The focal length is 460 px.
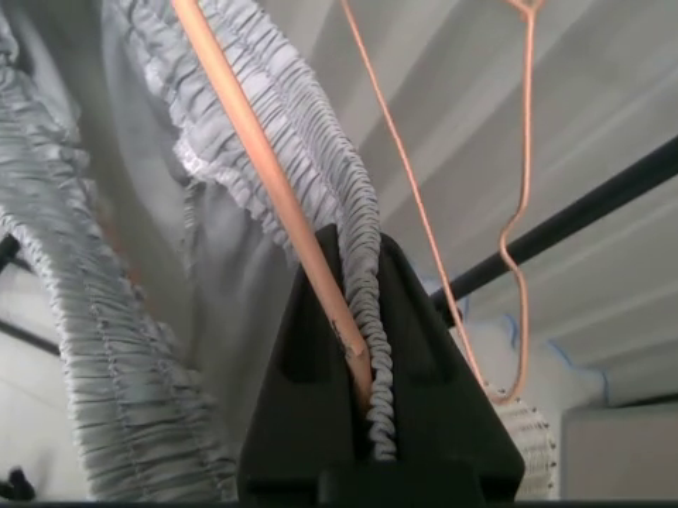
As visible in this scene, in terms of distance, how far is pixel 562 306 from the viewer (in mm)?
1359

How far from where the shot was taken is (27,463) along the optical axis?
0.865 metres

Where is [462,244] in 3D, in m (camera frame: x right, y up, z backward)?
(0.347, 0.027, -1.322)

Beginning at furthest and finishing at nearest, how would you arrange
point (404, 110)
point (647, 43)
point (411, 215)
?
1. point (411, 215)
2. point (404, 110)
3. point (647, 43)

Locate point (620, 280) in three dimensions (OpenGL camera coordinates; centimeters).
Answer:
(71.6, -6.7, -120.2)

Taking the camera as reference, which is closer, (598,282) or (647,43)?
(647,43)

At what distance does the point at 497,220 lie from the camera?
1.199 m

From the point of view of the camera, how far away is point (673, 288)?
3.800 ft

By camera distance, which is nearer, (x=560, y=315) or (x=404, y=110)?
(x=404, y=110)

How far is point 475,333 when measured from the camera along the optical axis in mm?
1486

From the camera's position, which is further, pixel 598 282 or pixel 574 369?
pixel 574 369

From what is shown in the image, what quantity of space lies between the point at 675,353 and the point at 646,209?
576 mm

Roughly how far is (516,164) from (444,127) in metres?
0.189

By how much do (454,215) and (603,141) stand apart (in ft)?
1.302

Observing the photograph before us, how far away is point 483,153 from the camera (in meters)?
1.064

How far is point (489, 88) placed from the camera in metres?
0.934

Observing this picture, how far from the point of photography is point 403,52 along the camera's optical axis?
3.076 ft

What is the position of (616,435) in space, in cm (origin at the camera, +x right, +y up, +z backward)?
(77.1, -50.7, -130.7)

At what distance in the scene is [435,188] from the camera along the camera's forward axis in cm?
119.8

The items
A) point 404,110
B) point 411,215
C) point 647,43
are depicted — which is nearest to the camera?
point 647,43

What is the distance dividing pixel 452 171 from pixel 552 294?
50.1 cm

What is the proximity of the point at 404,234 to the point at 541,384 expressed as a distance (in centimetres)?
69.0

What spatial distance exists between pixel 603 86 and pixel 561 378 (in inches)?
40.85
